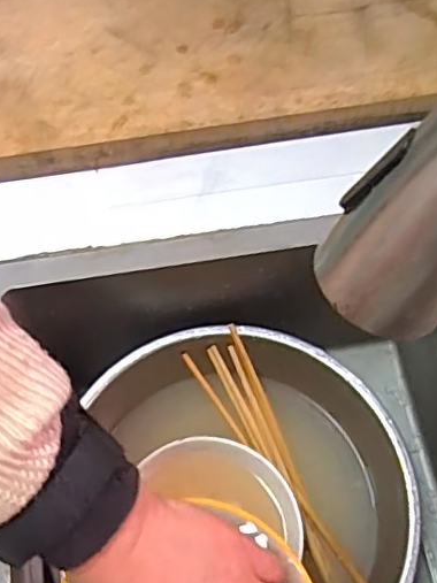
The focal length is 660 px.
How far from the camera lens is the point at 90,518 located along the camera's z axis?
27.9 centimetres

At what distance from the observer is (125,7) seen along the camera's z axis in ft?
1.943

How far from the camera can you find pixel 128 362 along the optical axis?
55.8 centimetres

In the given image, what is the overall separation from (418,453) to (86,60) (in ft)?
1.549

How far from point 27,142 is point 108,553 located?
33.4 cm

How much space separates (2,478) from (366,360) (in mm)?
475

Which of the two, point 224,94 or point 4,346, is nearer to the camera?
point 4,346

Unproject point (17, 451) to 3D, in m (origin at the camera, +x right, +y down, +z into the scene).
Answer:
(-0.082, 0.065, 0.261)

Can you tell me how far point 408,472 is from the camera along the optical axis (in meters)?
0.517

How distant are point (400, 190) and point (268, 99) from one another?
1.149 ft

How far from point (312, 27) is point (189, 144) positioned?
0.156 meters

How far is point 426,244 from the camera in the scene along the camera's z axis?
0.218 m

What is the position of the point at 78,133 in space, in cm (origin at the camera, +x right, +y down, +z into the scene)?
(-11.1, -12.3, 52.6)

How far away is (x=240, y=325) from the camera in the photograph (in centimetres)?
57.3

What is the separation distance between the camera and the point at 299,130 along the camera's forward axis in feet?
1.822

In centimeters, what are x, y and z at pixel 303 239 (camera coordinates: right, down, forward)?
(6.4, -3.8, 51.1)

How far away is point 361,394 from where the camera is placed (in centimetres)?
55.5

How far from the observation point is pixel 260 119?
538 mm

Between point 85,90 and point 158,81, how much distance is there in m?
0.060
